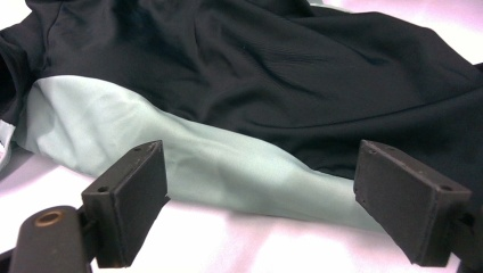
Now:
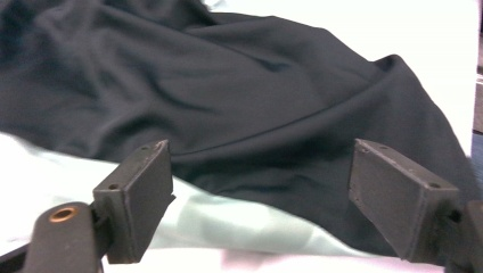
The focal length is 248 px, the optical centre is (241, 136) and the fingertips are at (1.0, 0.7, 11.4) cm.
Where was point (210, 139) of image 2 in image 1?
[313, 118]
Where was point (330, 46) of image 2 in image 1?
[435, 46]
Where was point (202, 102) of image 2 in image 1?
[306, 85]
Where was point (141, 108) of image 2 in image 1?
[250, 83]
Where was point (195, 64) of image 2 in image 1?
[299, 50]
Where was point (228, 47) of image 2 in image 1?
[331, 38]
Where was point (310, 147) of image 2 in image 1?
[413, 137]
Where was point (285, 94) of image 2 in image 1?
[384, 88]
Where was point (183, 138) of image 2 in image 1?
[290, 114]
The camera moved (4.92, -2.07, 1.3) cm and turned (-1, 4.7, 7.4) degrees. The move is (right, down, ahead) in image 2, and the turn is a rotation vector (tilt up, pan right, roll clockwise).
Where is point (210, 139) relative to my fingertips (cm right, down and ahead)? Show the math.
Same point in image 1: (313, 118)
Lens distortion: small
With the camera's turn undone = (313, 118) rotated by (1, -4.7, -7.4) degrees = (288, 106)
Parallax in x = 288 - 210 = 78 px
Pixels from centre = 288 - 241 = 47 px
Depth = (focal length * move right - pixels from centre * move ahead) / parallax = (248 * 4.92 - 47 * 1.3) / 78 = (1220.16 - 61.1) / 78 = 1159.06 / 78 = 14.9 cm
Right of the camera = (x - centre x) * depth / focal length = (210 - 241) * 14.9 / 248 = -1.9 cm
Down from the camera = (y - centre y) * depth / focal length = (139 - 136) * 14.9 / 248 = 0.2 cm
Offset = (right, down, depth) - fingertips = (-1.9, 0.2, 14.9) - (1.0, 0.7, 11.4) = (-2.9, -0.5, 3.5) cm
Would the fingertips close on that exact spot? no
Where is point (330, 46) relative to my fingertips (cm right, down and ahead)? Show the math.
Same point in image 1: (435, 46)
Lens distortion: small
With the camera's turn undone = (435, 46) rotated by (1, -4.7, -7.4) degrees = (393, 24)
Parallax in x = 393 - 330 = 63 px
Pixels from centre = 393 - 241 = 152 px
Depth = (focal length * move right - pixels from centre * move ahead) / parallax = (248 * 4.92 - 152 * 1.3) / 63 = (1220.16 - 197.6) / 63 = 1022.56 / 63 = 16.2 cm
Right of the camera = (x - centre x) * depth / focal length = (330 - 241) * 16.2 / 248 = 5.8 cm
Down from the camera = (y - centre y) * depth / focal length = (46 - 136) * 16.2 / 248 = -5.9 cm
Offset = (right, down, depth) - fingertips = (5.8, -5.9, 16.2) - (1.0, 0.7, 11.4) = (4.8, -6.6, 4.8) cm
Would the fingertips close on that exact spot? no
